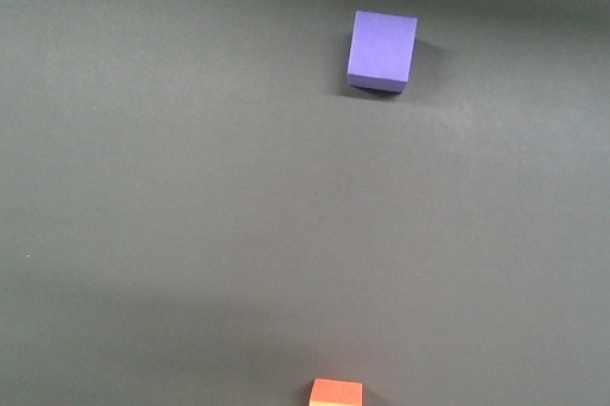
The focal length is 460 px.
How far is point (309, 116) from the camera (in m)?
0.522
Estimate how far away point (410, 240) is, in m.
0.540
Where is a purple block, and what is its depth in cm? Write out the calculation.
Location: (382, 37)
Endpoints: (352, 47), (410, 55)
Span in pixels = √((410 - 352)² + (55 - 47)²) = 59 px
True span ≈ 5.8 cm
Depth = focal length × true span / span in pixels = 460 × 5.8 / 59 = 45.2 cm
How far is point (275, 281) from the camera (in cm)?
56.0
